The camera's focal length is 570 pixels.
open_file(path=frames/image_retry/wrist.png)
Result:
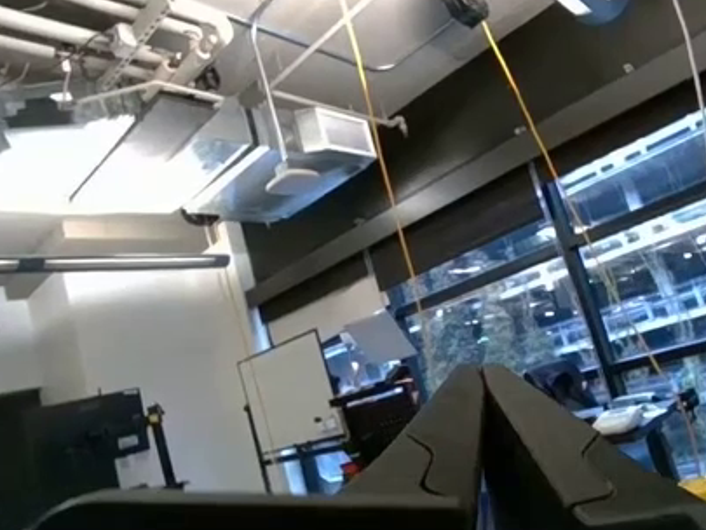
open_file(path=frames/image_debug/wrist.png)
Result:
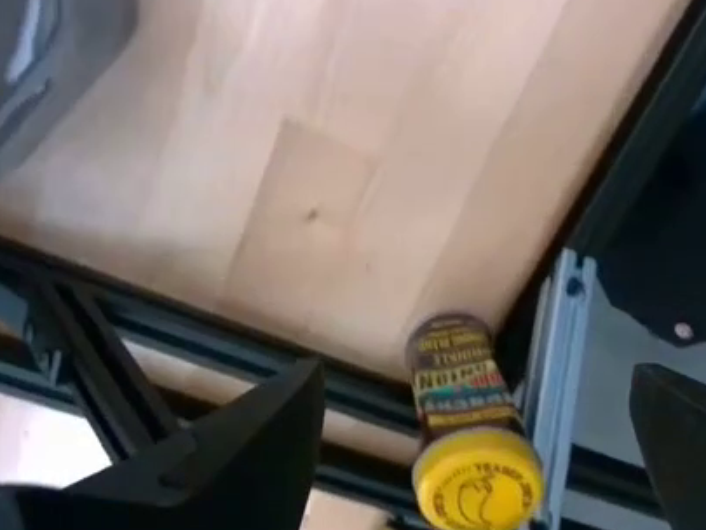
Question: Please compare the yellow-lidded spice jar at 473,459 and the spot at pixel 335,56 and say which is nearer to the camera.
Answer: The yellow-lidded spice jar at 473,459

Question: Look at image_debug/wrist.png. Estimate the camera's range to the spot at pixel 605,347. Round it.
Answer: 0.3 m

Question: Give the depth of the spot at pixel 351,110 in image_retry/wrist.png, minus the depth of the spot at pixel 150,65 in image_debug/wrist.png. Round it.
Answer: 3.7 m

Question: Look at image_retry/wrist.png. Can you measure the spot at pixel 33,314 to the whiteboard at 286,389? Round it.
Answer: 2.0 m

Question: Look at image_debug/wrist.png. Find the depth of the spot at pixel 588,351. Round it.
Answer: 0.3 m

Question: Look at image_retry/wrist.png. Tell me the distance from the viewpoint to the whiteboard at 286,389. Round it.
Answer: 4.5 m

